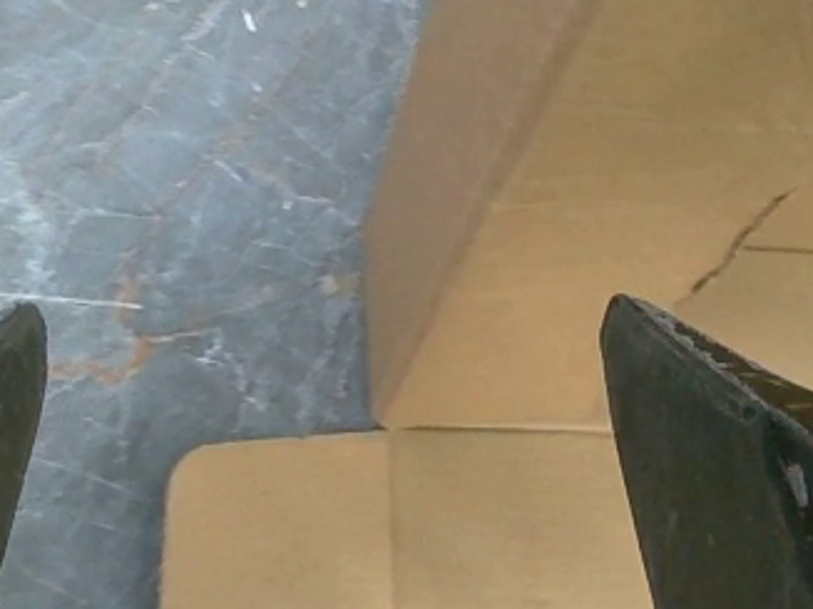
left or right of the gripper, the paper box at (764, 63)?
Right!
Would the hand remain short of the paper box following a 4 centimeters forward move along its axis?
no
